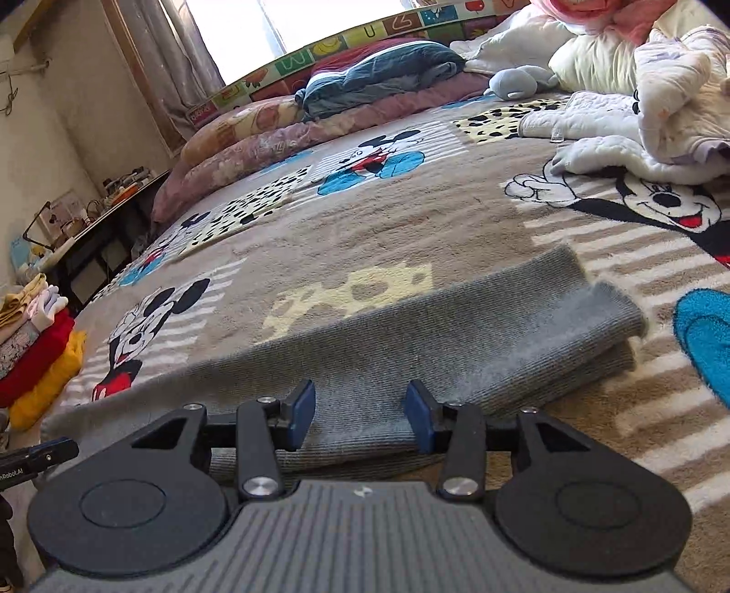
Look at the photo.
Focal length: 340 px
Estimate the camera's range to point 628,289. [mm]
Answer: 157 millimetres
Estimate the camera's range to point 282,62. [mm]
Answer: 1224 millimetres
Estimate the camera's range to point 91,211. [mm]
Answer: 1452 millimetres
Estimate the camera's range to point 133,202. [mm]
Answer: 1693 millimetres
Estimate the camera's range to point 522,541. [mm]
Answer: 41 millimetres
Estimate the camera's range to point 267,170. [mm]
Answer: 1011 millimetres
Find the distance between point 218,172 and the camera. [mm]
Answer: 1125 millimetres
